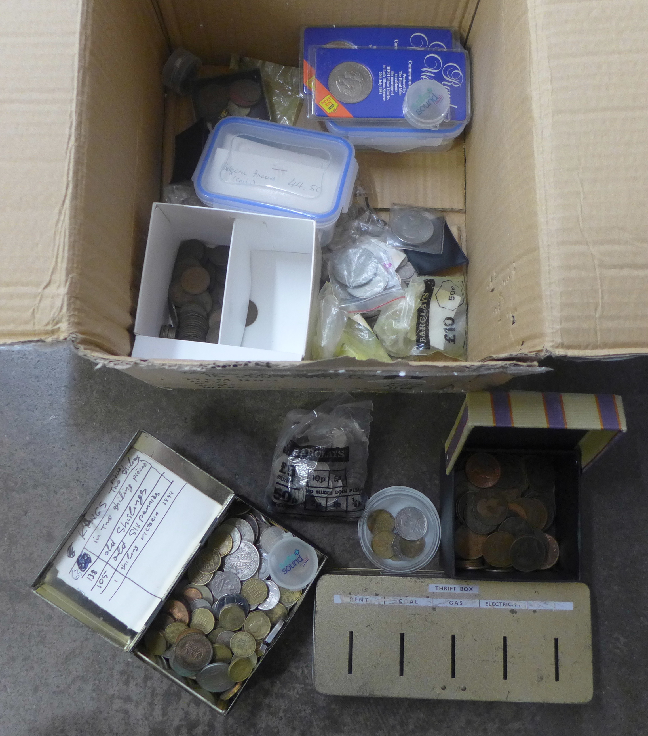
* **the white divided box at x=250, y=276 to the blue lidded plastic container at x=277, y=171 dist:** 96 millimetres
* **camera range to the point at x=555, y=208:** 448 millimetres
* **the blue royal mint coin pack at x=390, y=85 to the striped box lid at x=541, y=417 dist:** 303 millimetres
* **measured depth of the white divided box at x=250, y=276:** 618 millimetres
